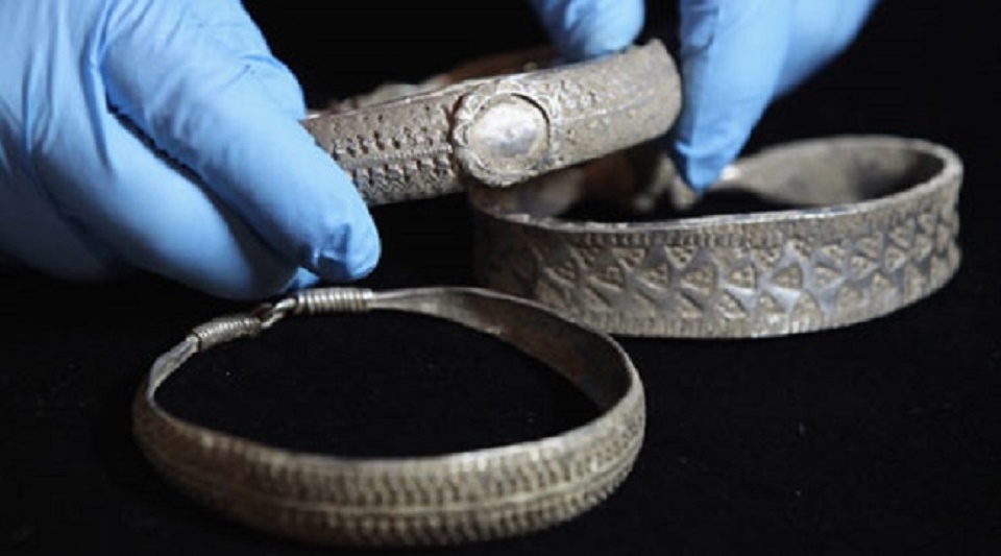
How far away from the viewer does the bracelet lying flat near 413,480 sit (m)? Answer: ~0.32 m
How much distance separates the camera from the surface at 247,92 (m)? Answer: ~0.37 m
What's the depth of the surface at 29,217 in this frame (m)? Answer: ~0.38 m
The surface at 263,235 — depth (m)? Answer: ~0.37 m
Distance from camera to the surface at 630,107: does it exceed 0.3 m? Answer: yep
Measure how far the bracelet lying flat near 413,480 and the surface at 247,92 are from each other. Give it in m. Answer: ~0.08 m
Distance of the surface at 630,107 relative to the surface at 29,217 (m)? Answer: ~0.10 m
